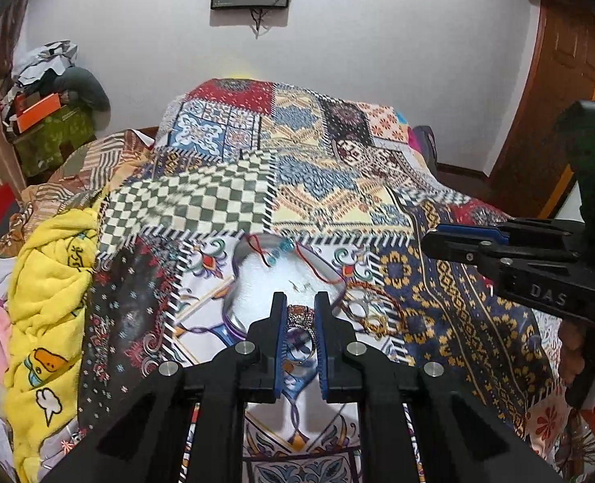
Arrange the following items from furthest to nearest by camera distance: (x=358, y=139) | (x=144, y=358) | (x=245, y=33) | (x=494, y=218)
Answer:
1. (x=245, y=33)
2. (x=358, y=139)
3. (x=494, y=218)
4. (x=144, y=358)

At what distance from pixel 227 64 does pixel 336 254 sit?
136.2 cm

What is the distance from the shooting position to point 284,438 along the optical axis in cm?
13.0

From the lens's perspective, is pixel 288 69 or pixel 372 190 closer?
pixel 372 190

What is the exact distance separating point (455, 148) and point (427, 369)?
2131mm

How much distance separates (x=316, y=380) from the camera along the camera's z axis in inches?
6.52

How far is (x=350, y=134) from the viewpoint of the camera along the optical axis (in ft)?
2.063

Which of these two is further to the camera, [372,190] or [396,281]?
[372,190]

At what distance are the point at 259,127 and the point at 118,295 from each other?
1.700 ft

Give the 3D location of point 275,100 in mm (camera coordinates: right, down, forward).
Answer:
(-66, -408, 646)

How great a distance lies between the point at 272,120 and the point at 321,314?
61.4 centimetres

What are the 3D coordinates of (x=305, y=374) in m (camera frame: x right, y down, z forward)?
(0.006, 0.100, 0.169)

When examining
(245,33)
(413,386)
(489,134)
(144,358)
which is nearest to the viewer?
(413,386)

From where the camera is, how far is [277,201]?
0.294 meters

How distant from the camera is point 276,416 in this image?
141 mm

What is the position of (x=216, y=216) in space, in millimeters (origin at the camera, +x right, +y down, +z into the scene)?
(-90, -28, 268)

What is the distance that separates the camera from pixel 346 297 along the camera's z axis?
9.10 inches

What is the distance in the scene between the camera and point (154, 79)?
105.4 centimetres

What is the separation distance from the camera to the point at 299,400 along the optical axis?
0.151 meters

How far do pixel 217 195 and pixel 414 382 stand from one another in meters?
0.263

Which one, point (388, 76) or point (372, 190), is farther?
point (388, 76)

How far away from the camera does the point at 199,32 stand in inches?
36.10

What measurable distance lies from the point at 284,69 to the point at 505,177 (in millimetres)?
1891
